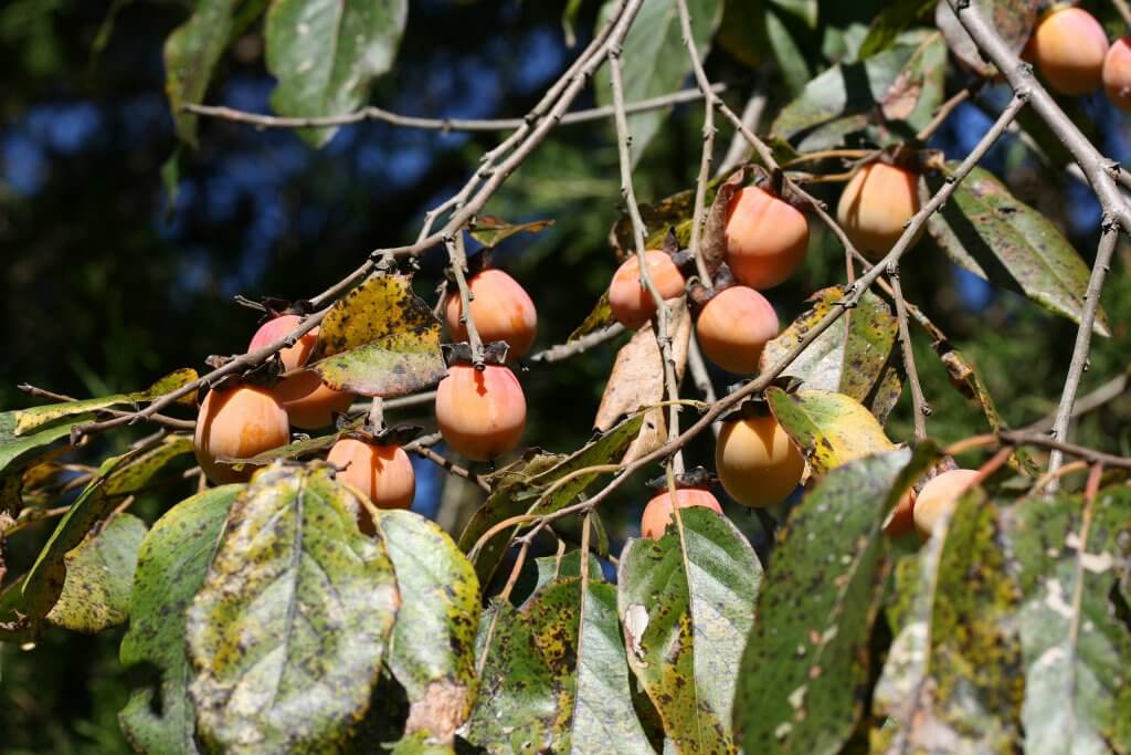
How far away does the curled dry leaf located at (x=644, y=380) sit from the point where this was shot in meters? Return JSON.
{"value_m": 0.617}

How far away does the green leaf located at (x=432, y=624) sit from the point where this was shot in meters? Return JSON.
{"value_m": 0.507}

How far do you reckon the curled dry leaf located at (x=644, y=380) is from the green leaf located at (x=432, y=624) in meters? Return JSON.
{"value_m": 0.143}

